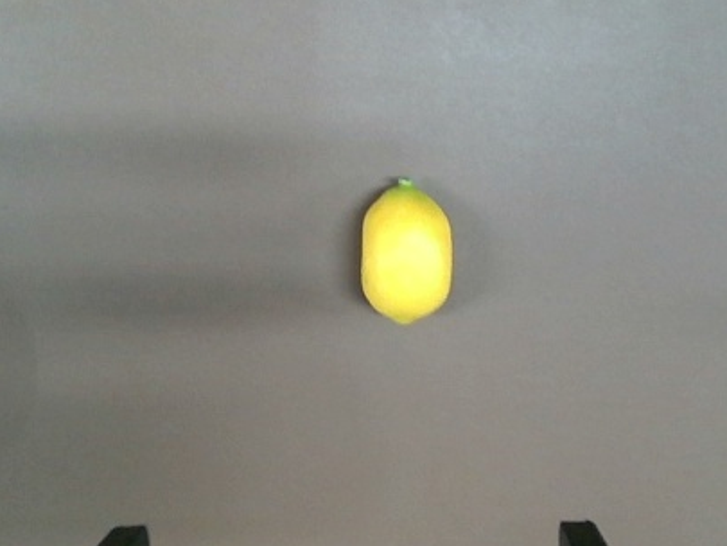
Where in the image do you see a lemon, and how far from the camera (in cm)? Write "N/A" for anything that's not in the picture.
(408, 255), 42 centimetres
